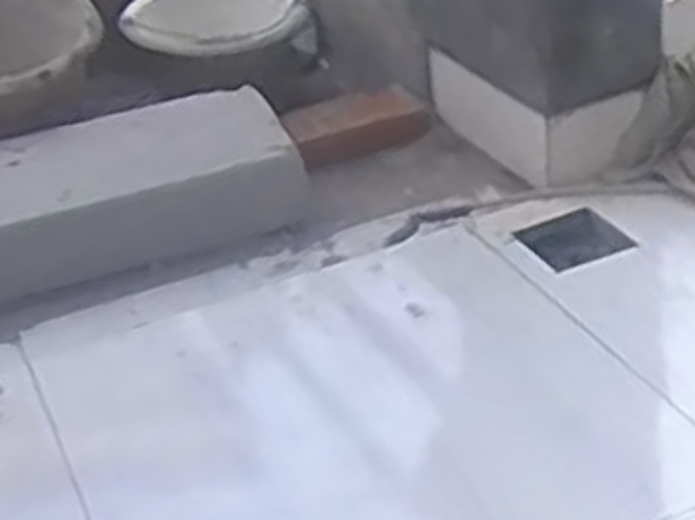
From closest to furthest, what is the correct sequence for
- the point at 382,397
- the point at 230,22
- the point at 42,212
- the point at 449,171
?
the point at 382,397 < the point at 42,212 < the point at 449,171 < the point at 230,22

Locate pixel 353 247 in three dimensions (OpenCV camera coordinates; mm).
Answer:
(7, -15, 1438)

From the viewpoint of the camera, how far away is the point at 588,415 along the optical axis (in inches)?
46.04

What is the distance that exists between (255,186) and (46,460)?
1.421ft

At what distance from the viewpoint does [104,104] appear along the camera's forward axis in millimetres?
1659

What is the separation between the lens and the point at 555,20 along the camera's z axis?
4.294 ft

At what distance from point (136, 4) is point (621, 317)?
2.915ft

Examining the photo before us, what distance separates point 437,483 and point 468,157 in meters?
0.58

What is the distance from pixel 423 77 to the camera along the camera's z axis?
64.23 inches

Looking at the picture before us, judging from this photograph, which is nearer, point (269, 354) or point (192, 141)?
point (269, 354)

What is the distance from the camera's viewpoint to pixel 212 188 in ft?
4.74

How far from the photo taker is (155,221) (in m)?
1.43

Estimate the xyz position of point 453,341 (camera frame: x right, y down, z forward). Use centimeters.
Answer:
(10.5, 8.0, 126.5)

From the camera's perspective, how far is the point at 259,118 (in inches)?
60.11

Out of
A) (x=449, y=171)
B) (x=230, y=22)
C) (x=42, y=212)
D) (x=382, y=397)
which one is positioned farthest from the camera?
(x=230, y=22)

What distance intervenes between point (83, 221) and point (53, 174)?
0.08 meters

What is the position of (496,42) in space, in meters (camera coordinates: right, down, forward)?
(0.157, -0.231, 1.339)

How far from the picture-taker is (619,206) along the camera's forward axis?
1.44 meters

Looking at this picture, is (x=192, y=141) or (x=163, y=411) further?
(x=192, y=141)

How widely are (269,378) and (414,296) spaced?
0.625 feet

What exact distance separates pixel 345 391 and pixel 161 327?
0.728ft

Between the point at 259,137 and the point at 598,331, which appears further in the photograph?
the point at 259,137

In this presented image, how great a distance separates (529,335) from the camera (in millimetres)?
1259
